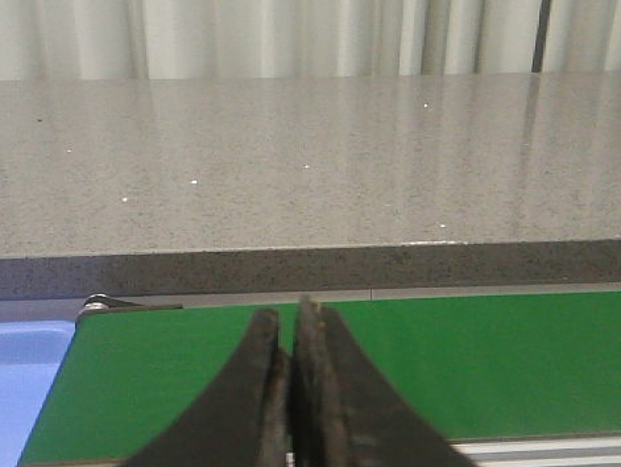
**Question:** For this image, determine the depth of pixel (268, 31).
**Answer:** 1.069 meters

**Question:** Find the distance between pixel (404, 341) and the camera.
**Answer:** 0.460 meters

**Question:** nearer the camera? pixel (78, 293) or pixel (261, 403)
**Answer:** pixel (261, 403)

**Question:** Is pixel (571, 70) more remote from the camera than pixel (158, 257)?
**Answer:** yes

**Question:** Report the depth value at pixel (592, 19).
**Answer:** 1.134 meters

